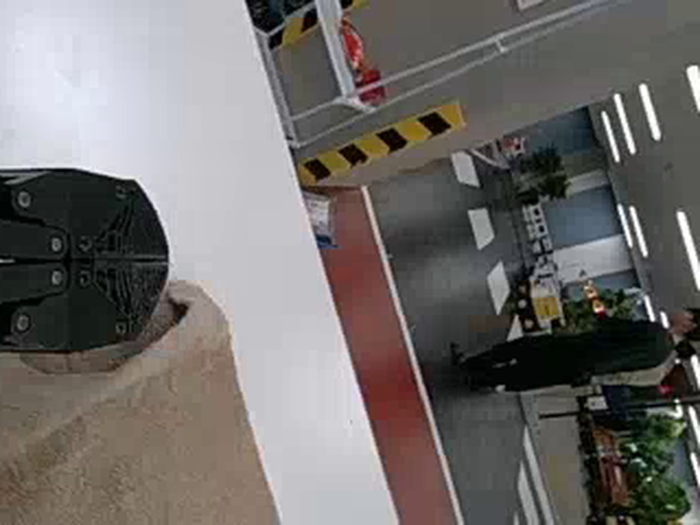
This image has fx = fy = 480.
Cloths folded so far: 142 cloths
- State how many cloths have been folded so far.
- 142 cloths
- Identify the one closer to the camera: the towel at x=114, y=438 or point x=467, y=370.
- Between the towel at x=114, y=438 and point x=467, y=370, the one that comes first in depth is the towel at x=114, y=438.
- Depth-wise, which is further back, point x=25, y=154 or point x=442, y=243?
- Of the pair point x=25, y=154 and point x=442, y=243, the one farther out is point x=442, y=243.
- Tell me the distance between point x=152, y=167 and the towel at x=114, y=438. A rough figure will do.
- The actual distance between point x=152, y=167 and the towel at x=114, y=438 is close to 0.2 m.
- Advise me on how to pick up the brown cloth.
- Pinch a raised fold of the fabric gently and lift it slowly so it doesn't snag.
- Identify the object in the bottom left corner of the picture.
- It is a piece of brown, towel-like cloth.
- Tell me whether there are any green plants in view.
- Yes, there are green plants in the background.
